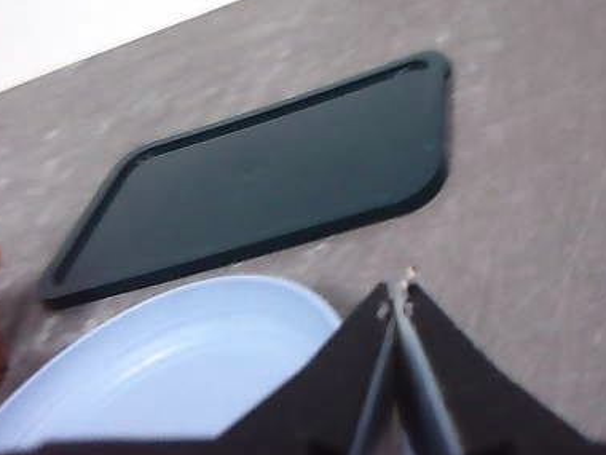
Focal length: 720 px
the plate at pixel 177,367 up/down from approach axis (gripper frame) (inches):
down by 5.7
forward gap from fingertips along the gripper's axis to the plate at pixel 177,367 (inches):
7.2
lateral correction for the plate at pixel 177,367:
left
